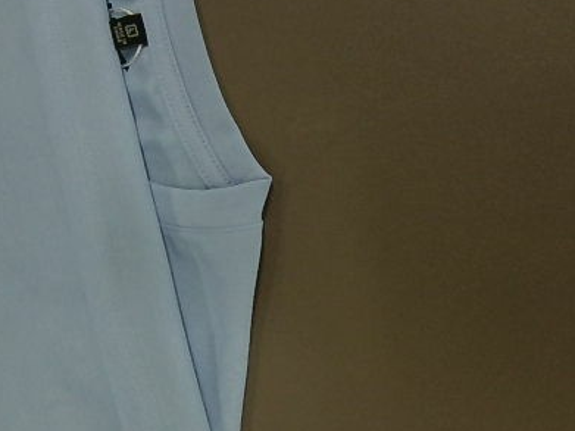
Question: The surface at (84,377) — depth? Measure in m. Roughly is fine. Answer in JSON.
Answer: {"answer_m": 0.31}

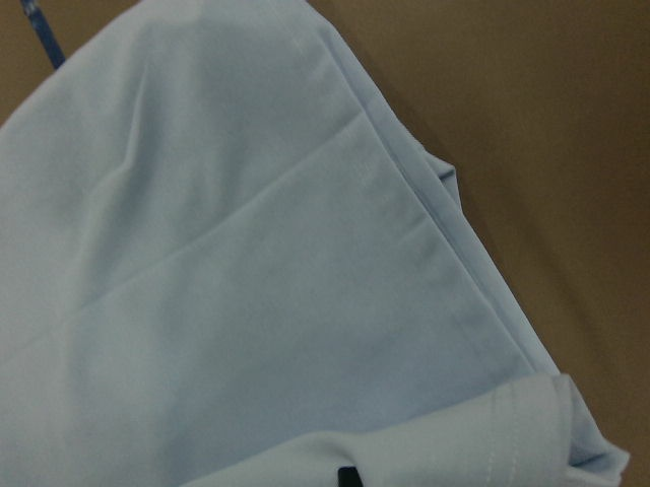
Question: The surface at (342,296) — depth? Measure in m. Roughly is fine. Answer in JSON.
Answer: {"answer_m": 0.25}

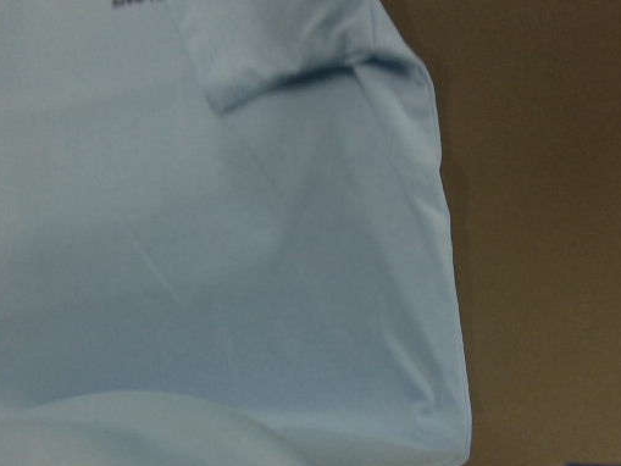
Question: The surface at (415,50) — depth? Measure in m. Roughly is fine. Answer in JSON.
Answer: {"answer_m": 0.28}

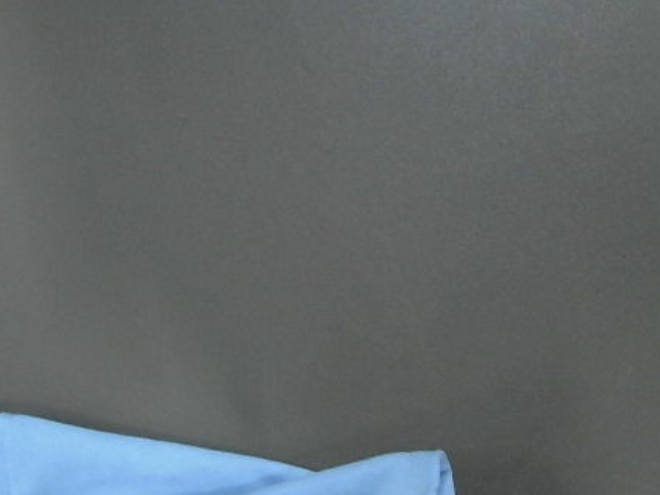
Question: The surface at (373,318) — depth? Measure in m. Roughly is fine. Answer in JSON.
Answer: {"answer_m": 0.22}

